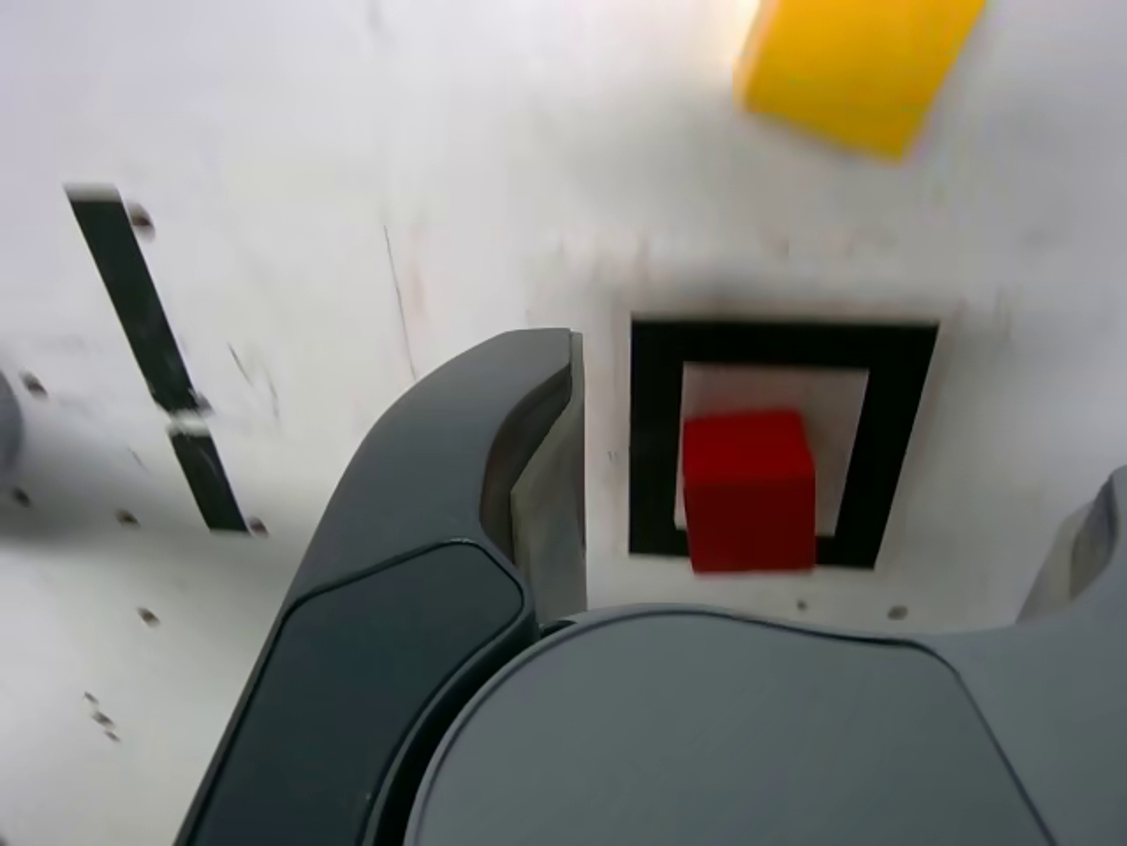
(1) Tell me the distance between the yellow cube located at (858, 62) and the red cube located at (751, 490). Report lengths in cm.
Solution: 11.7 cm.
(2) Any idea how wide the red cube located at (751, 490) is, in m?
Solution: 0.039 m.
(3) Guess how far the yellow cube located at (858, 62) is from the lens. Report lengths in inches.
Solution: 5.9 in.
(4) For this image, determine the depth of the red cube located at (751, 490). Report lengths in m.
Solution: 0.210 m.
